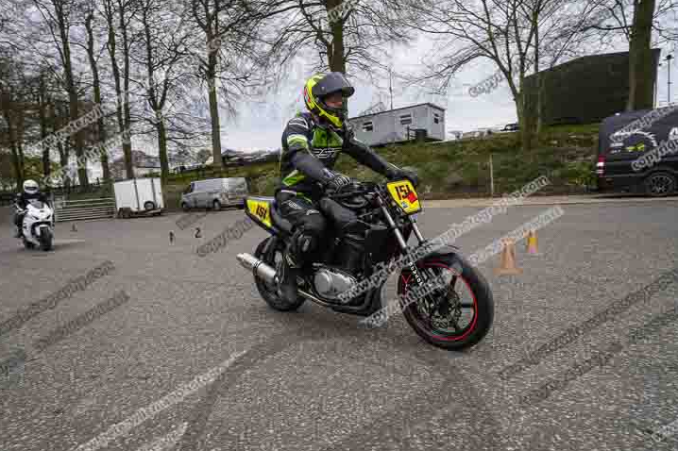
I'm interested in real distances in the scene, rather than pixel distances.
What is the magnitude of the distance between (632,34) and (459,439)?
18.5 meters

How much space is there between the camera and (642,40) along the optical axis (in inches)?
599

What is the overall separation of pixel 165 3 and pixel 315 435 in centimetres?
2619

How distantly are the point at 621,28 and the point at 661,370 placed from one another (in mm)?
17641

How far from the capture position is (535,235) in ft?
24.9

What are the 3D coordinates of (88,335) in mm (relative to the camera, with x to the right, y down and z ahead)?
(-2212, 972, 3789)

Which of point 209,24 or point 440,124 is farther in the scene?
point 440,124

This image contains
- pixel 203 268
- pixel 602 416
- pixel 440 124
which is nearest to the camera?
pixel 602 416

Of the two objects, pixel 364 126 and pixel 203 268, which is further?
pixel 364 126

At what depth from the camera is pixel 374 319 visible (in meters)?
3.59

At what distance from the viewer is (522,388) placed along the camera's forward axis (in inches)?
93.9

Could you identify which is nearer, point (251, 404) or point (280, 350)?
point (251, 404)

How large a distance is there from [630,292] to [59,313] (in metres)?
5.66

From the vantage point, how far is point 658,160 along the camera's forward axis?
12.0 metres

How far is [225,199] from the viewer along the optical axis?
2310 cm

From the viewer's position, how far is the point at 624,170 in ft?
41.0

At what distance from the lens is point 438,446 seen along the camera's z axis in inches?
75.4

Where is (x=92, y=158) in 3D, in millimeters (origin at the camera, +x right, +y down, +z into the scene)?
(-15221, -4149, 26656)

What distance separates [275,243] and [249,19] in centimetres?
1525

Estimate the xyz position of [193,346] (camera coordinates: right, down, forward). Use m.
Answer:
(-1.13, 0.94, 3.33)

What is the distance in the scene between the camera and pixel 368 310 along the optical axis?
3209mm

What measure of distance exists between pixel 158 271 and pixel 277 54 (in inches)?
557

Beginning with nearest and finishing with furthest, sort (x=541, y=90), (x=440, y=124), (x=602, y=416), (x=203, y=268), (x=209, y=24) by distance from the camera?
1. (x=602, y=416)
2. (x=203, y=268)
3. (x=209, y=24)
4. (x=541, y=90)
5. (x=440, y=124)
